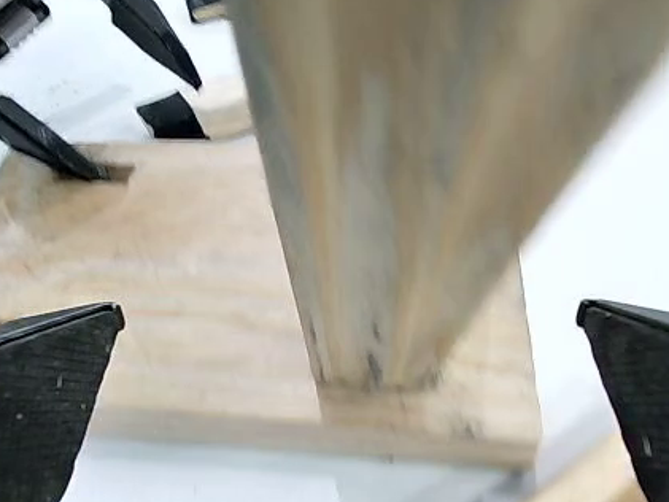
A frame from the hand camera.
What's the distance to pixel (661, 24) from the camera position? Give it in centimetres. That's 5.1 cm.
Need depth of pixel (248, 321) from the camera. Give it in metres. That's 0.173 m.
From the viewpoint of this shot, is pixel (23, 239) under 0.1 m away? no
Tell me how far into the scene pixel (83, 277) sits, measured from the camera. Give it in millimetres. 196 mm.
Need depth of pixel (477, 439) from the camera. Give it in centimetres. Close to 14.1 cm.
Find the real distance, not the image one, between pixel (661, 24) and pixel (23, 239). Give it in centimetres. I get 23.3 cm.
